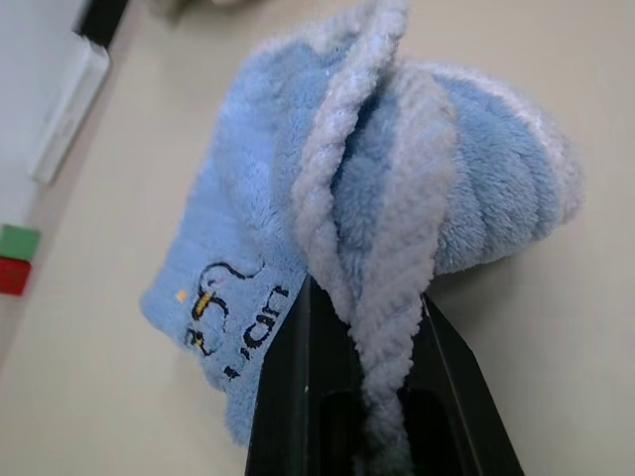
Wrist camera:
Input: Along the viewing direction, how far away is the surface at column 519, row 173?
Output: Maybe 7.4 cm.
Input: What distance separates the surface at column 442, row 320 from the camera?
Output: That's 6.6 cm.
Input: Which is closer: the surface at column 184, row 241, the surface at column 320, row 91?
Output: Closer: the surface at column 320, row 91
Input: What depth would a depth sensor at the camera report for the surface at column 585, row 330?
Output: The camera is 9.1 cm from the surface at column 585, row 330.
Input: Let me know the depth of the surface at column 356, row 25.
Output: The surface at column 356, row 25 sits about 7.6 cm away.
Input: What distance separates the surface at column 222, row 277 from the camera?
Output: The surface at column 222, row 277 sits about 12.4 cm away.
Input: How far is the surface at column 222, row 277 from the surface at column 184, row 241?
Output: Looks like 3.1 cm.
